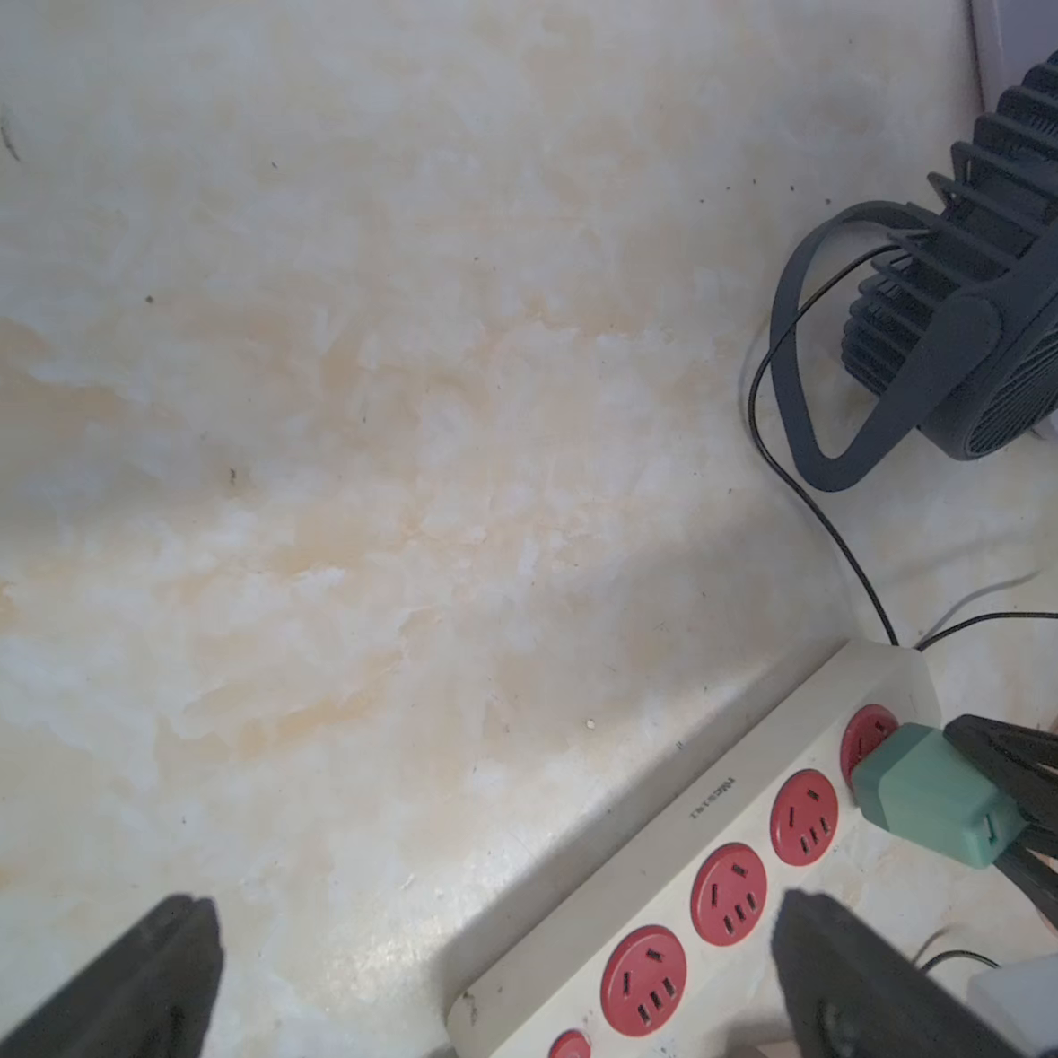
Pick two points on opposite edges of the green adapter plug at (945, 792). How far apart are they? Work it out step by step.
True size ≈ 3.6 cm
Edges: (903, 837), (973, 764)
Apparent size = √((973 - 903)² + (837 - 764)²) = 101 px
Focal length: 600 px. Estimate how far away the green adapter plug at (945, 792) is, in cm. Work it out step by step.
Distance = focal length × true size / apparent size = 600 × 3.6 / 101 = 21.4 cm
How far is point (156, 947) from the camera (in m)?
0.08
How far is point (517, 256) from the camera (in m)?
0.23
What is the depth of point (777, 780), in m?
0.23
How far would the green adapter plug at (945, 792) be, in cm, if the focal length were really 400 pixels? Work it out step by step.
Distance = focal length × true size / apparent size = 400 × 3.6 / 101 = 14.3 cm
